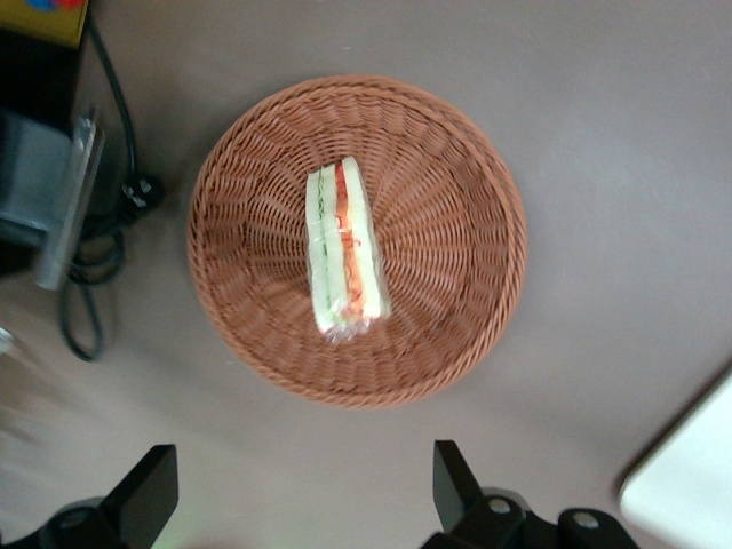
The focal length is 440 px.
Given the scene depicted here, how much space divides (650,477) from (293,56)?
562mm

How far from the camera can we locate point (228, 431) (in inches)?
20.16

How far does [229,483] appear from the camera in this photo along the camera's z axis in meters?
0.534

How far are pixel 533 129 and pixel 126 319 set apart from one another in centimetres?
45.3

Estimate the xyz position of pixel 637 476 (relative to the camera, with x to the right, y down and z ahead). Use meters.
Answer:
(0.292, 0.213, 0.479)

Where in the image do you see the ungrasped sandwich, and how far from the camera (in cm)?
(343, 253), 33.4 cm

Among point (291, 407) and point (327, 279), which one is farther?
point (291, 407)

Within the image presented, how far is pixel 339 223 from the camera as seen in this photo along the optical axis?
1.137ft

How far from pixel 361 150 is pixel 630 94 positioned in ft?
0.763

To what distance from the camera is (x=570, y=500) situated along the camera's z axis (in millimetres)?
501

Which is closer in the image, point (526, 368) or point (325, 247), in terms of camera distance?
point (325, 247)

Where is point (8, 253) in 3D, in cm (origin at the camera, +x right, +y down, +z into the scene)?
(-33.3, -2.5, 40.8)

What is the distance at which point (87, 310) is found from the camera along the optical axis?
477 mm

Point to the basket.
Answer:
(458, 172)

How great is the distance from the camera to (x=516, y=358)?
1.492 feet

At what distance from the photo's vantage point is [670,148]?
0.383 metres

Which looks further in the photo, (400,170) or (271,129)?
(400,170)

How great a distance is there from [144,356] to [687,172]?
1.866 ft

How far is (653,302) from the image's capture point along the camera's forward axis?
425 millimetres
